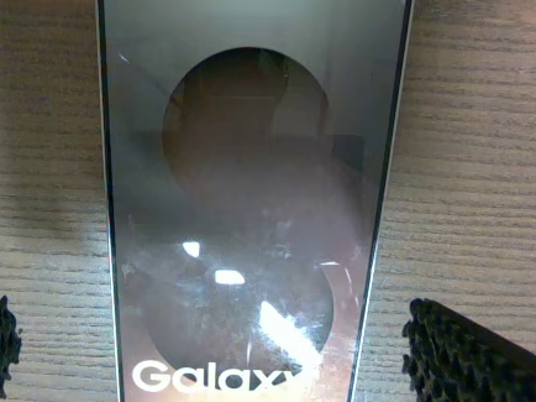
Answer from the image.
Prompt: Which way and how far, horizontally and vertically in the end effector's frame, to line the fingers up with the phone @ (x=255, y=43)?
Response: 1.0 centimeters to the right and 5.9 centimeters up

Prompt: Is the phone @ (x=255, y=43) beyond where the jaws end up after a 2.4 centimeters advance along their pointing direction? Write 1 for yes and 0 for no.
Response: 1

